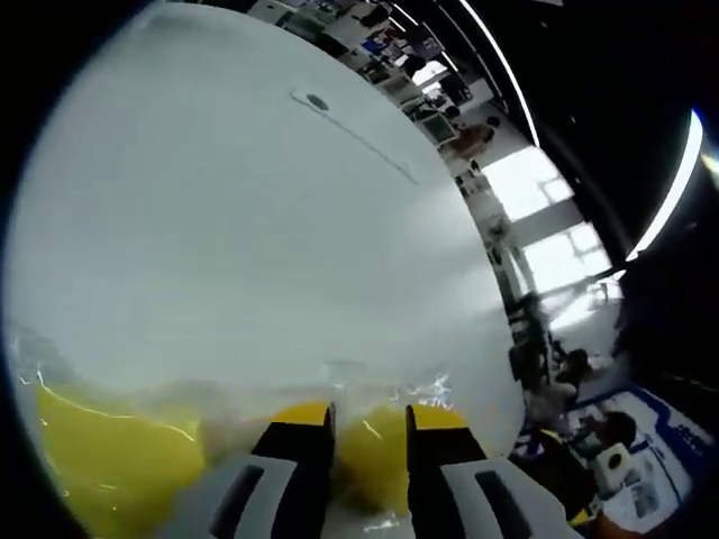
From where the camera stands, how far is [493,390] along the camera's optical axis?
1.205 ft

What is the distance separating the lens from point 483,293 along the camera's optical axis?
0.502 meters

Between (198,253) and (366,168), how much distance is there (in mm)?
247

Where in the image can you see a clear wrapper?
(433, 386)

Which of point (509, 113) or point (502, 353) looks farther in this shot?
point (509, 113)

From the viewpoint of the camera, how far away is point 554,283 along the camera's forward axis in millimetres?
3393

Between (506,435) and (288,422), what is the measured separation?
18.97 inches

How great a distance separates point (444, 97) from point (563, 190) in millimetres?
3041

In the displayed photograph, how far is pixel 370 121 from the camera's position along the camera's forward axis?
0.388 m

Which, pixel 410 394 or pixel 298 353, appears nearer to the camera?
pixel 298 353

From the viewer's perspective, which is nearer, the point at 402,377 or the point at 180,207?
the point at 180,207

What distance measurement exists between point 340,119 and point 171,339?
1.183ft

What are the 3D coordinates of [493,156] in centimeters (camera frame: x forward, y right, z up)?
(428.2, 280.7, 315.3)

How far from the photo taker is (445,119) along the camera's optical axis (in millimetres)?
2147

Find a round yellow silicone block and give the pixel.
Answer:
(372,467)

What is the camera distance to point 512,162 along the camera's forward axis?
400.0cm

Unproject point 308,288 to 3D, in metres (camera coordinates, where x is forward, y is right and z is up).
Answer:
(0.153, -0.042, 0.004)

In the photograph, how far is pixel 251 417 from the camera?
3.77 inches

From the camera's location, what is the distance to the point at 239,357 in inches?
4.09
